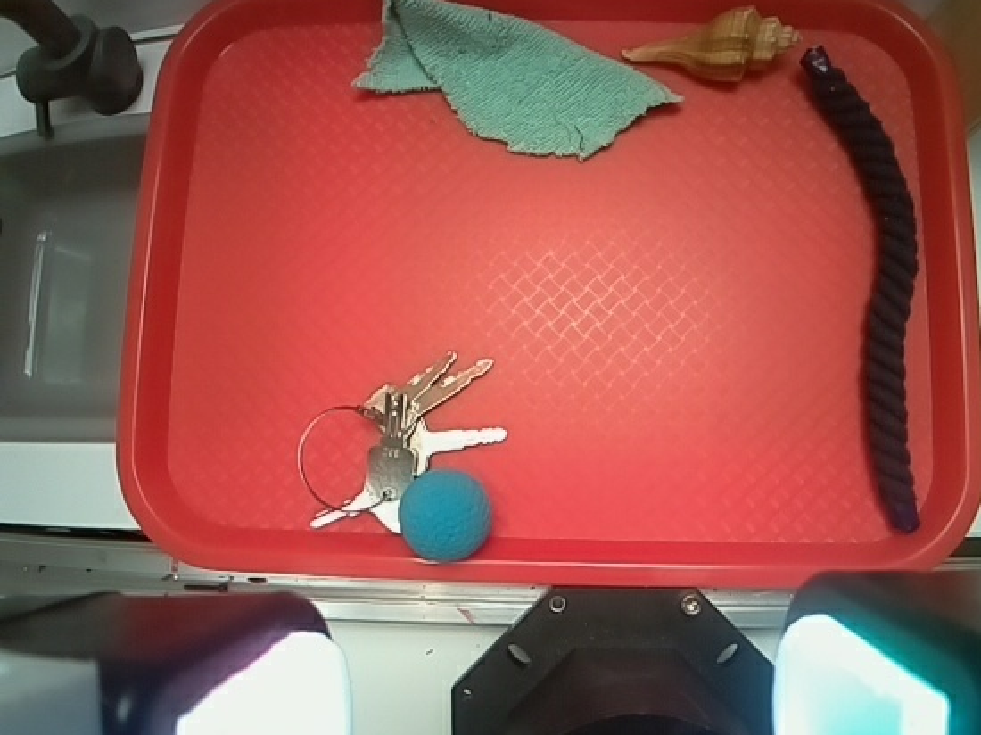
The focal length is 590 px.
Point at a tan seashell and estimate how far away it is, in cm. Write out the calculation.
Location: (721, 50)
Edges: (703, 25), (724, 82)
Span in pixels = √((724 − 703)² + (82 − 25)²) = 61 px
Physical span ≈ 3.3 cm
Depth = focal length × physical span / span in pixels = 590 × 3.3 / 61 = 31.9 cm
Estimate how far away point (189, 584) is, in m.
0.30
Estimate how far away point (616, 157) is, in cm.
30.9
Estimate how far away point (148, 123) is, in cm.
30.5
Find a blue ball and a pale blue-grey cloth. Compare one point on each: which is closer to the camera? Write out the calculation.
Blue ball: pixel (448, 514), depth ≈ 26.9 cm
Pale blue-grey cloth: pixel (509, 79), depth ≈ 31.0 cm
Depths: 26.9 < 31.0
Closer to the camera: blue ball
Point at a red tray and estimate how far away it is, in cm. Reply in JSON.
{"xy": [678, 338], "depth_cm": 30.2}
